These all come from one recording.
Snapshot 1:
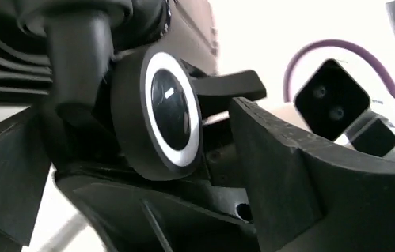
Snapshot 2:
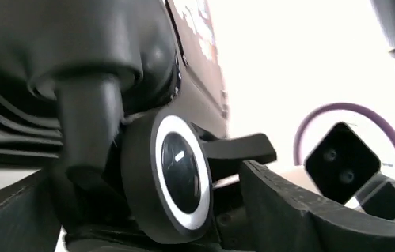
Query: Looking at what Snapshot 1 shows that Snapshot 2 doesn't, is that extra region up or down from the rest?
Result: Down.
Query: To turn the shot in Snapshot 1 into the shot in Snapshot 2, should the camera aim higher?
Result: Yes.
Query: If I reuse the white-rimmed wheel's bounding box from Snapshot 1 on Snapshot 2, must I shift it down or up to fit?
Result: Down.
